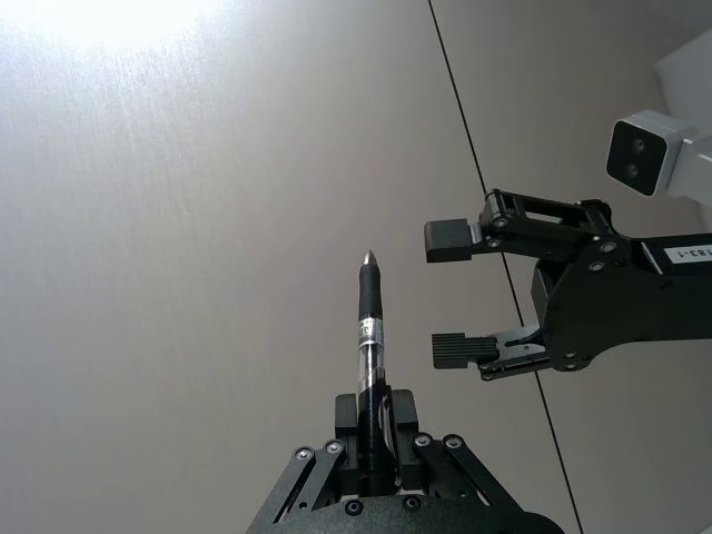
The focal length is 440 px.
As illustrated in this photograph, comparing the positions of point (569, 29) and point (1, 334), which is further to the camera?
point (569, 29)

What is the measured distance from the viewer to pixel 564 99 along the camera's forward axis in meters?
0.669

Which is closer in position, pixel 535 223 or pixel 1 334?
pixel 535 223

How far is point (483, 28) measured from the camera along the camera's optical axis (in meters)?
0.641

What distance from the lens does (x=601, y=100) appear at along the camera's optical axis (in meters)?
0.699

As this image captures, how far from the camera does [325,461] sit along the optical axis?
0.140m

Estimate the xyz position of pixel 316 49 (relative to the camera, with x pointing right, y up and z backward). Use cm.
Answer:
(-5.2, 26.2, -54.2)

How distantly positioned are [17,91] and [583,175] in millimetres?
706

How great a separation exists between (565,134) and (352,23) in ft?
1.155

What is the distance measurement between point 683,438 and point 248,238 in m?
0.661

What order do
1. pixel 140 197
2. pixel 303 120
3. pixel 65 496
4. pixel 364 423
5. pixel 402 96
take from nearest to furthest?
pixel 364 423, pixel 65 496, pixel 140 197, pixel 303 120, pixel 402 96

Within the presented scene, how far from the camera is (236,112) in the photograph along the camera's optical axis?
491 mm

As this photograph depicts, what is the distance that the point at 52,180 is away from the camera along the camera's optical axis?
0.415 meters

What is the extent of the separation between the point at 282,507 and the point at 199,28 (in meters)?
0.526

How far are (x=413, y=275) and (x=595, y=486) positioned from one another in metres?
0.359

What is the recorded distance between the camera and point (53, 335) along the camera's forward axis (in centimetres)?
39.0

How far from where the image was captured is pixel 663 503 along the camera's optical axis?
1.913 feet

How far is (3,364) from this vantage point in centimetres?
37.4

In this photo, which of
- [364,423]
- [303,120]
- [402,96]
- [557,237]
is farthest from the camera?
[402,96]

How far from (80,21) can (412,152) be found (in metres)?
0.390

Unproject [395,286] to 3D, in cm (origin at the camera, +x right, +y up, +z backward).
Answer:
(4.4, -3.0, -51.2)

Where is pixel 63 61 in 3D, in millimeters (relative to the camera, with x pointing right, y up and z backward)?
(-298, 201, -439)
